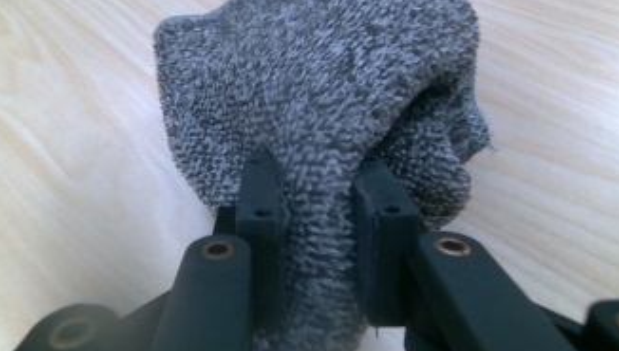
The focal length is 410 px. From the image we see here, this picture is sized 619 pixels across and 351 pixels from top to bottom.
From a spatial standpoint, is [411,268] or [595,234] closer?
[411,268]

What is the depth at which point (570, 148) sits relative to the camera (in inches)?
6.60

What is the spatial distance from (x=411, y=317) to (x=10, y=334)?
14.4cm

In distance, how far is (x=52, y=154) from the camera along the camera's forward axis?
0.178 meters

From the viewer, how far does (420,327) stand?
0.071m

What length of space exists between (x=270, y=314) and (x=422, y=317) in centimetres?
2.6

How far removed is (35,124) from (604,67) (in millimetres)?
260

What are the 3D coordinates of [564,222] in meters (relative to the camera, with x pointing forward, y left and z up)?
(0.153, -0.089, -0.016)

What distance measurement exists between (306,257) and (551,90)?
0.150m

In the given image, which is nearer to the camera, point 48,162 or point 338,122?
point 338,122

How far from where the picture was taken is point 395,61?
86 millimetres

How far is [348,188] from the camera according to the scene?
8.7cm

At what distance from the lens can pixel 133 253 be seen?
0.153 m

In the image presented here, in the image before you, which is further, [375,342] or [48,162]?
[48,162]

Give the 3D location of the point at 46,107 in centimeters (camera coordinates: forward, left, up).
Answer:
(19.2, 13.1, 3.4)

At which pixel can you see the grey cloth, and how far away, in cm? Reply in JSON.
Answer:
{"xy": [327, 82], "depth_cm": 8.9}

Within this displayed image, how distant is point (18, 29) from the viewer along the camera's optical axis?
22.4 centimetres

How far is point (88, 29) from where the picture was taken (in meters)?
0.220
